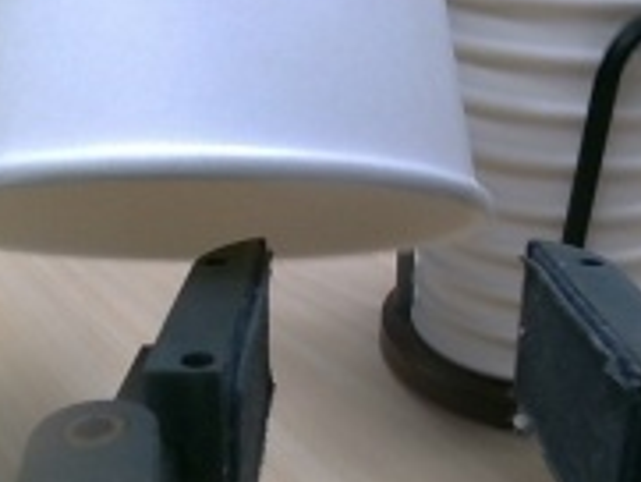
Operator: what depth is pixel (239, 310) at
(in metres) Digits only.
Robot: 0.086
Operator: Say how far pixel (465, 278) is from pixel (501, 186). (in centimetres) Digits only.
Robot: 3.4
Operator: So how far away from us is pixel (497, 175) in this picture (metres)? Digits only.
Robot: 0.223
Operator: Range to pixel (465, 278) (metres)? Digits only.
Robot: 0.241
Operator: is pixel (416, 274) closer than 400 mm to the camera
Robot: yes
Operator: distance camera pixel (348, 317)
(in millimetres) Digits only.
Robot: 304
